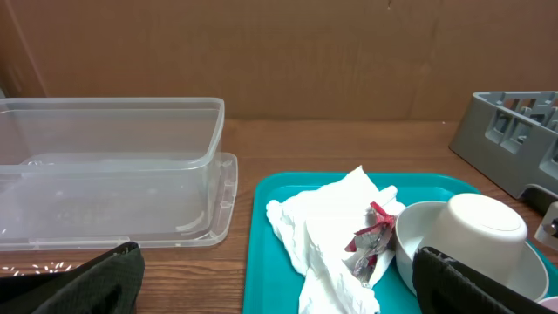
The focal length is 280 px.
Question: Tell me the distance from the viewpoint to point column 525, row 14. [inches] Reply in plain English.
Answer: Along the camera's viewing axis, point column 525, row 14 is 20.7 inches out.

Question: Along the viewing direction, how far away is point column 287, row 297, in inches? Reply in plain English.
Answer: The distance between the camera and point column 287, row 297 comes out to 10.0 inches.

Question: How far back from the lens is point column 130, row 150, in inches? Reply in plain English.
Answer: Point column 130, row 150 lies at roughly 17.2 inches from the camera.

